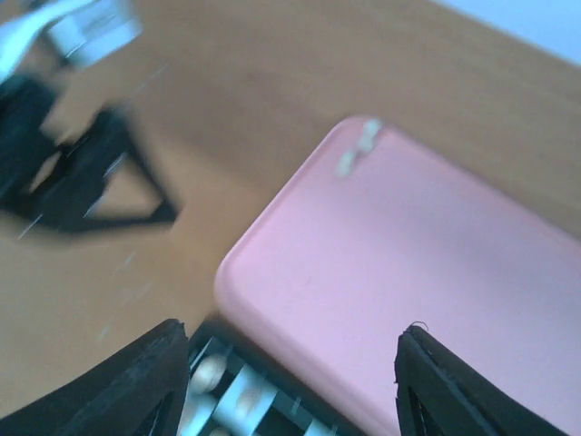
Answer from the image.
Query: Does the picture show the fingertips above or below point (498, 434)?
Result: Above
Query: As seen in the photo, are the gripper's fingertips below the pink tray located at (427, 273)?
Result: Yes
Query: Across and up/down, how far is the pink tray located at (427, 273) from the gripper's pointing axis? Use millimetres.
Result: Right by 112 millimeters / down by 103 millimeters
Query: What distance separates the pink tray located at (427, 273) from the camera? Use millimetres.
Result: 302 millimeters
